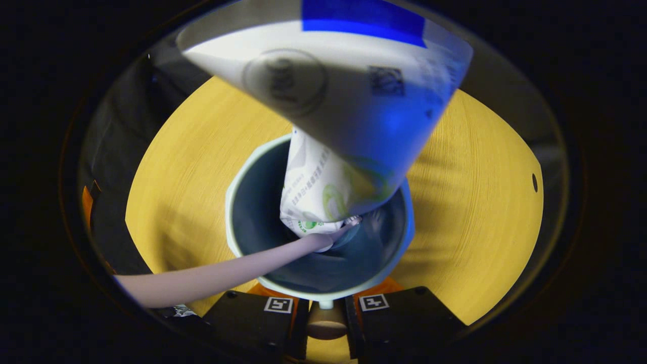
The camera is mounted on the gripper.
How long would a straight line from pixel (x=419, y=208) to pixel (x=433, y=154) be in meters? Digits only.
0.111

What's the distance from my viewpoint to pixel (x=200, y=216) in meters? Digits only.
0.227

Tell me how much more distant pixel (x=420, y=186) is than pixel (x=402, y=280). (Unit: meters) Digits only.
0.040

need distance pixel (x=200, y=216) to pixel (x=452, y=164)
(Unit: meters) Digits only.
0.464

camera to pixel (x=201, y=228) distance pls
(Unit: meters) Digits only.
0.220

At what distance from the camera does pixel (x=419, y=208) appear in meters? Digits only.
0.203

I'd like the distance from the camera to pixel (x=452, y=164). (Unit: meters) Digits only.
0.218

